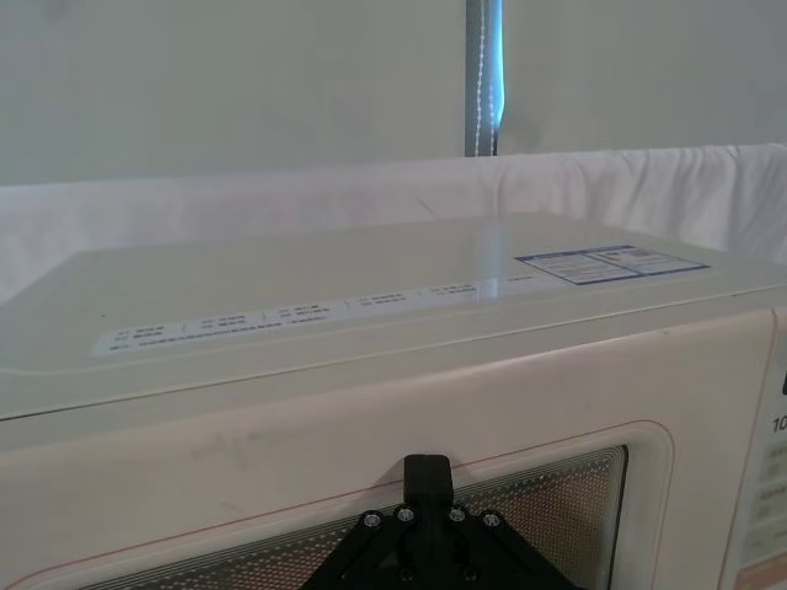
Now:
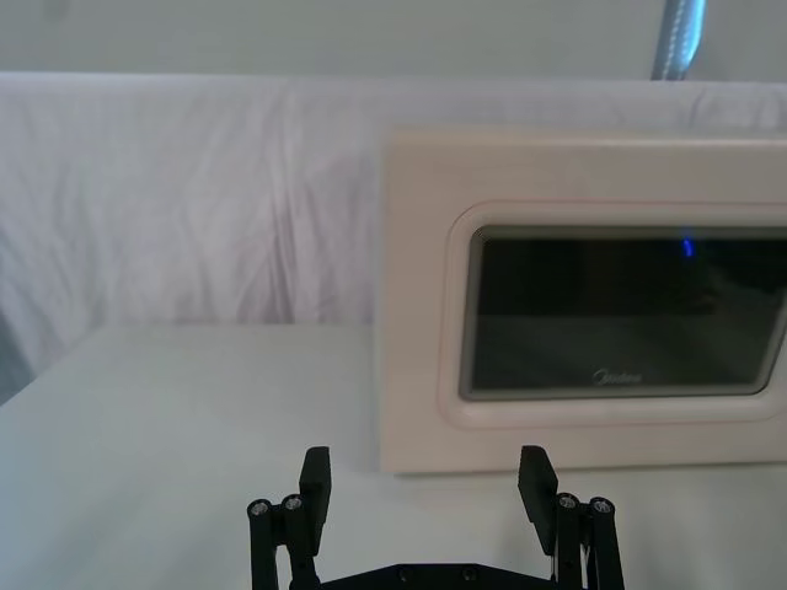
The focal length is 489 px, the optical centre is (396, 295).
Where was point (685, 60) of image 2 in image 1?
[494, 123]
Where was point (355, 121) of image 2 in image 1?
[74, 244]
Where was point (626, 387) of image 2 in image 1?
out of view
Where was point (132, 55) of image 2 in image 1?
out of view
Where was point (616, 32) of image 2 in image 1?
[420, 94]
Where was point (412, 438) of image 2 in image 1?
out of view
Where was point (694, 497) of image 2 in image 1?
out of view
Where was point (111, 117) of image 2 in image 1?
out of view
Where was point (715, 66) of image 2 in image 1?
[525, 124]
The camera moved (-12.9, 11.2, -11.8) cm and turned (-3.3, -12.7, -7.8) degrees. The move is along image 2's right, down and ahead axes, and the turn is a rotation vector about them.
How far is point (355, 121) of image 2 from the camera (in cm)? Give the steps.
Same point in image 1: (74, 244)
Lens distortion: small
With the camera's turn undone = (74, 244) rotated by (3.3, 12.7, 7.8) degrees = (219, 190)
Shift in x = 219 - 355 = -136 px
Pixels from centre = 219 - 396 = -177 px
Depth = (focal length * move right - pixels from centre * move ahead) / shift = (489 * (-12.9) - (-177) * (-11.8)) / (-136) = (-6308.1 - 2088.6) / (-136) = -8396.7 / (-136) = 61.7 cm
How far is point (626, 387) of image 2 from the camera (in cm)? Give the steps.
Same point in image 1: out of view, so can't triangulate
Depth ≈ 34.4 cm
